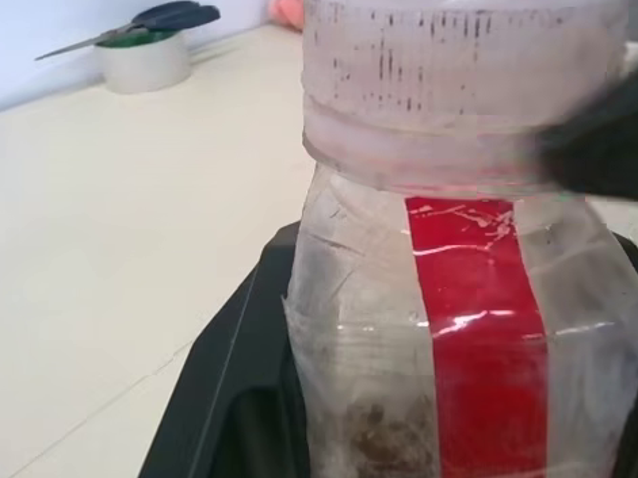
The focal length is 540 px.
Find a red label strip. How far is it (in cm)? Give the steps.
Position in the image: (478, 298)
Opposite edges: (433, 356), (545, 342)
Size in the image = sqrt((545 - 433)^2 + (356 - 342)^2) = 113 px
Actual size: about 1.2 cm
Distance = focal length * actual size / size in the image = 540 * 1.2 / 113 = 5.7 cm
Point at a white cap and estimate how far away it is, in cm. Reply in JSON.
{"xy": [434, 75], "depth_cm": 5.7}
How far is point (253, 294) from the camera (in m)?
0.070
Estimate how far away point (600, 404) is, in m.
0.060
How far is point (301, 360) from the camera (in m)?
0.061
